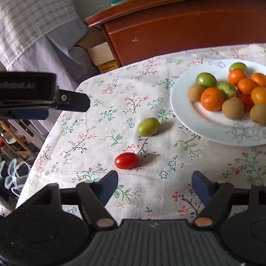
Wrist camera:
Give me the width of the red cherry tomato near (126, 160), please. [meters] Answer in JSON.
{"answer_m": 0.021}
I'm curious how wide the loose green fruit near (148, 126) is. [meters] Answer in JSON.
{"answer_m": 0.032}
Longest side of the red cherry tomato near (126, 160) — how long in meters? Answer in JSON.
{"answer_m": 0.032}
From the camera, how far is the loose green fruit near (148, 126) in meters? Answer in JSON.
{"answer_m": 0.224}
